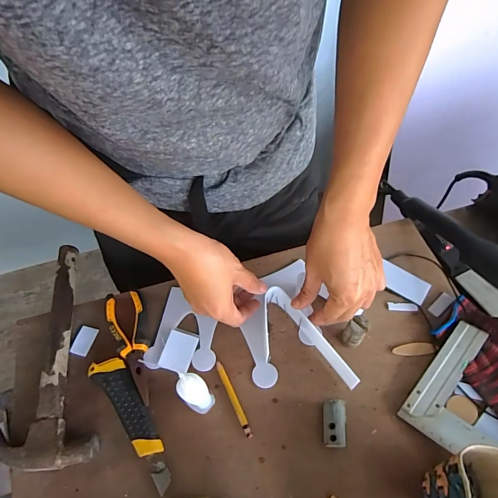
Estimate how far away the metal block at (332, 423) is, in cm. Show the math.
Edge pixels: (334, 399), (334, 448)
Physical size parallel to the image plane ≈ 5.6 cm
Size in pixels = 448 - 399 = 49 px
Focal length ≈ 350 px
Depth = focal length * physical size / size in pixels = 350 * 5.6 / 49 = 40.0 cm
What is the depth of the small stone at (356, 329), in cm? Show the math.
Edge pixels: (364, 318), (345, 346)
Physical size parallel to the image plane ≈ 4.3 cm
Size in pixels = sqrt((364 - 345)^2 + (346 - 318)^2) = 34 px
Depth = focal length * physical size / size in pixels = 350 * 4.3 / 34 = 44.3 cm
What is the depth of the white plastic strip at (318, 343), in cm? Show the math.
Edge pixels: (267, 290), (359, 382)
Physical size parallel to the image plane ≈ 16.2 cm
Size in pixels = sqrt((359 - 267)^2 + (382 - 290)^2) = 130 px
Depth = focal length * physical size / size in pixels = 350 * 16.2 / 130 = 43.6 cm
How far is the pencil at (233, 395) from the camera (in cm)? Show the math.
Edge pixels: (217, 361), (251, 437)
Physical size parallel to the image plane ≈ 10.1 cm
Size in pixels = sqrt((251 - 217)^2 + (437 - 361)^2) = 83 px
Depth = focal length * physical size / size in pixels = 350 * 10.1 / 83 = 42.6 cm
